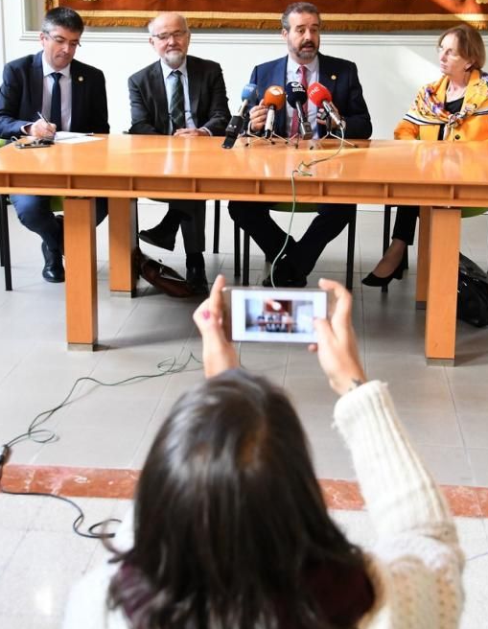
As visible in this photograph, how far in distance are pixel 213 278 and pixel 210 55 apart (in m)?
1.99

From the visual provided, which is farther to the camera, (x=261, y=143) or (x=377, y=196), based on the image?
(x=261, y=143)

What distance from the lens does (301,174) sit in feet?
11.0

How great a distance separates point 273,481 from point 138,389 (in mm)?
2431

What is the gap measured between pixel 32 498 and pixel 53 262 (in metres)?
2.09

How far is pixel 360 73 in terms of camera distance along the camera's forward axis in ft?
19.6

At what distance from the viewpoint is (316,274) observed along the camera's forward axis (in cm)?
469

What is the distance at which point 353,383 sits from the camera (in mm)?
1207

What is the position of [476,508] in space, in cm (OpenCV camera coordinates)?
(59, 49, 250)

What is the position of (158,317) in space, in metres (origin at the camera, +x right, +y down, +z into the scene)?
(-0.35, 0.01, 3.99)

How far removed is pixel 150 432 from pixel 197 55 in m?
3.66

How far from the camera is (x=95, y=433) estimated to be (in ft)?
9.57

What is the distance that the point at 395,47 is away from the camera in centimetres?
594

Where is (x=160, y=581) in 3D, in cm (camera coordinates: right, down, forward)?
(-7, 24, 88)

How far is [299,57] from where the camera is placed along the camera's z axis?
4.46 m

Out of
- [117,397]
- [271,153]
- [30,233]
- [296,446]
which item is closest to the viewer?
[296,446]

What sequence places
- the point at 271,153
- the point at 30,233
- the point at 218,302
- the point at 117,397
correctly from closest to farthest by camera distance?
the point at 218,302
the point at 117,397
the point at 271,153
the point at 30,233

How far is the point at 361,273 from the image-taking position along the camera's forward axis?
470 cm

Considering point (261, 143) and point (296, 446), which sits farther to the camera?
point (261, 143)

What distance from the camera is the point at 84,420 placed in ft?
9.88

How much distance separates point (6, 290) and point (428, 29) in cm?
312

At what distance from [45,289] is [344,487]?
2.17 m
